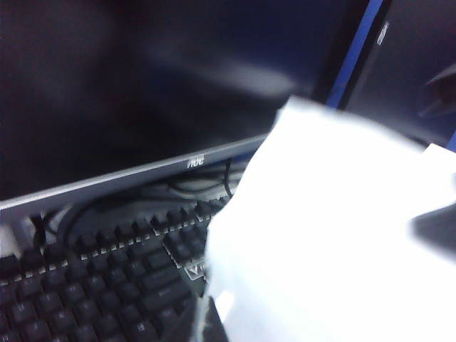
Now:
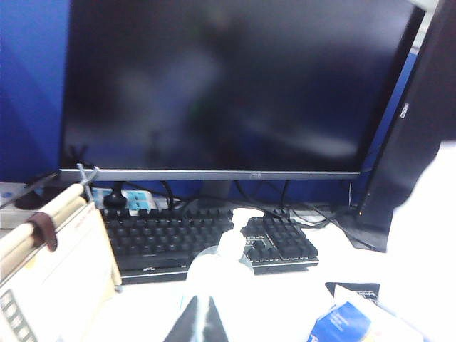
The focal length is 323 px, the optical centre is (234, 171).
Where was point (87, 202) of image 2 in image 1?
out of view
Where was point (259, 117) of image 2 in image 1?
[196, 57]
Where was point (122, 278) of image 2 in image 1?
out of view
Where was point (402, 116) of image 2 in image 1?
[378, 42]
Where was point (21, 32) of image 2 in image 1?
out of view
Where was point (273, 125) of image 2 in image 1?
[218, 69]
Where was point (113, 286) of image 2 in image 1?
out of view
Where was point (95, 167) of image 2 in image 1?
out of view
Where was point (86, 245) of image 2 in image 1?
out of view
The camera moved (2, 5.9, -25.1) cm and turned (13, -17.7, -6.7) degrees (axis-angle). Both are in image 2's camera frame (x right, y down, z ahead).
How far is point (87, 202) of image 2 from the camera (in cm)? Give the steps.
In image 1: out of view, so can't triangulate
Estimated depth ≈ 38.8 cm
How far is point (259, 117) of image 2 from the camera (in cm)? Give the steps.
In image 1: (196, 57)
Lens distortion: small
Corrected for the turn = (196, 57) rotated by (-13, 17.7, 6.7) degrees = (305, 136)
Shift in x = 305 − 259 = 46 px
Pixels from centre = 305 − 234 = 71 px
Depth = (focal length × move right − pixels from centre × move ahead) / shift = (323 × 2 − 71 × (-25.1)) / 46 = (646 − (-1782.1)) / 46 = 2428.1 / 46 = 52.8 cm
